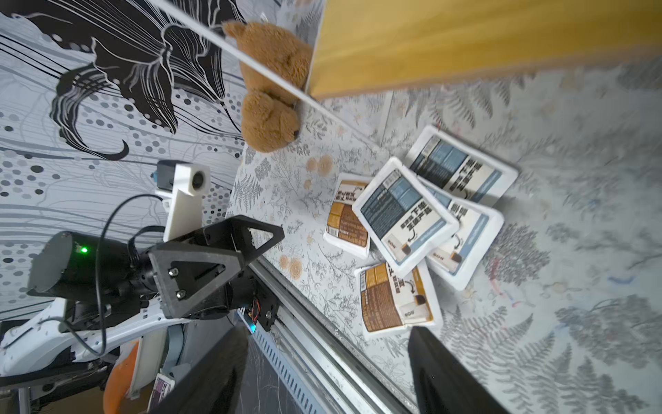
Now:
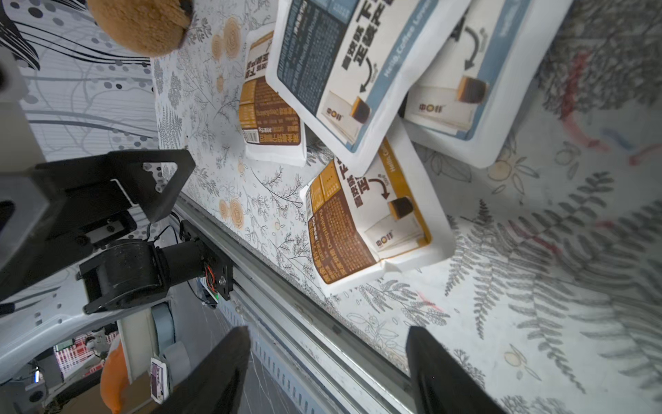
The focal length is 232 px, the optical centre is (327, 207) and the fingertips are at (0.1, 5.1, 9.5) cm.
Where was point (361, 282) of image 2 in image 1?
[387, 335]
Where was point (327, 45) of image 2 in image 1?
[394, 213]
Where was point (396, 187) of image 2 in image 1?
[418, 288]
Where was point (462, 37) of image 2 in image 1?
[454, 237]
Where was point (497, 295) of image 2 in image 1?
[461, 355]
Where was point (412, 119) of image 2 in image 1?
[429, 258]
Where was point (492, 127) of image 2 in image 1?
[463, 274]
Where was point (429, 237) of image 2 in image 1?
[431, 317]
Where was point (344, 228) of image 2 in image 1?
[387, 302]
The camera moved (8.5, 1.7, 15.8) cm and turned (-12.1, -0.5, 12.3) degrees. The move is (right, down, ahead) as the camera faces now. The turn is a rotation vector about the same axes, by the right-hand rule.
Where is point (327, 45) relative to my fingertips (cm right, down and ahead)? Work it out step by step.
Same point in image 1: (394, 213)
Lens distortion: small, but non-square pixels can throw off triangulation
Estimated depth ~ 14.4 cm
Right of the camera ~ 0.0 cm
Down from the camera ~ -9.4 cm
Offset = (right, down, depth) - fingertips = (0.0, -9.4, 14.4) - (0.1, 5.1, 9.5) = (-0.1, -14.5, 4.9) cm
If I closed now, would that point be between the fingertips? no
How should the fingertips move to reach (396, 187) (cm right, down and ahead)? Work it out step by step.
Same point in image 1: (418, 288)
Lens distortion: small
Corrected for the turn = (418, 288) rotated by (12.1, 0.5, -12.3) degrees = (426, 216)
Parallax in x = 426 - 396 = 30 px
Pixels from centre = 426 - 327 = 99 px
Depth = (focal length * move right - pixels from centre * move ahead) / parallax = (232 * 8.5 - 99 * 15.8) / 30 = (1972 - 1564.2) / 30 = 407.8 / 30 = 13.6 cm
Right of the camera = (x - centre x) * depth / focal length = (396 - 327) * 13.6 / 232 = 4.0 cm
Down from the camera = (y - centre y) * depth / focal length = (187 - 207) * 13.6 / 232 = -1.2 cm
Offset = (right, down, depth) - fingertips = (4.0, -1.2, 13.6) - (0.1, 5.1, 9.5) = (3.9, -6.3, 4.1) cm
If I closed now, would that point be between the fingertips? no
